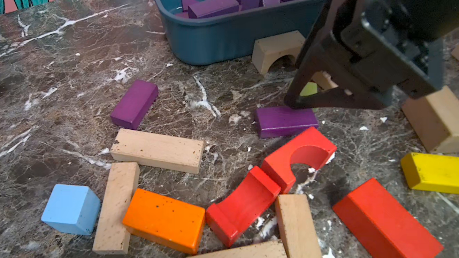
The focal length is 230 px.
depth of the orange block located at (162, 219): 7.0in.
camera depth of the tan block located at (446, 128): 8.5in.
